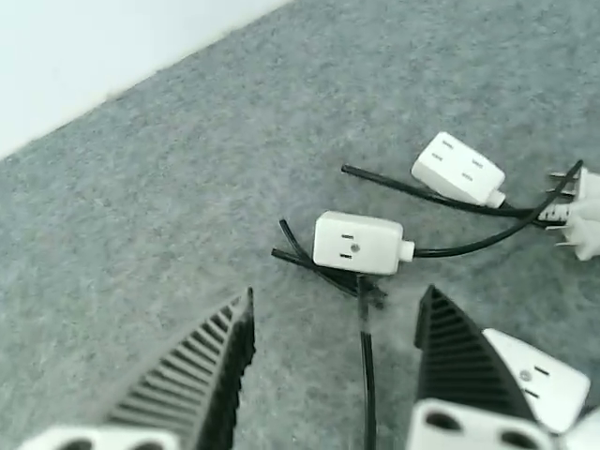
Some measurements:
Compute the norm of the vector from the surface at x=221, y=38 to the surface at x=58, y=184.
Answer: Estimated: 19.0 cm.
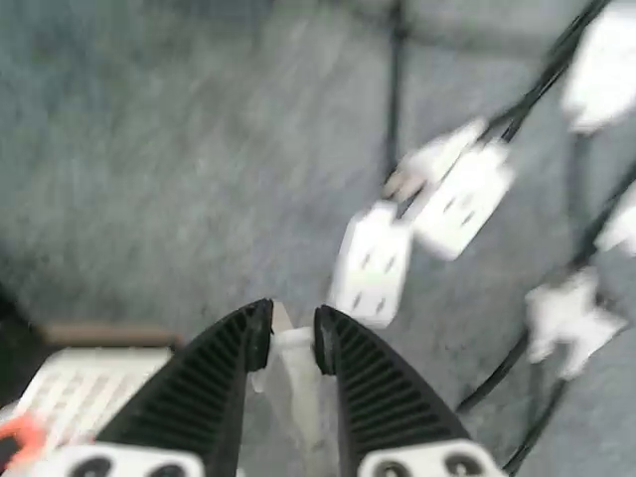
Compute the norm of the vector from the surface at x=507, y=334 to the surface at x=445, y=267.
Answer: Estimated: 5.5 cm.
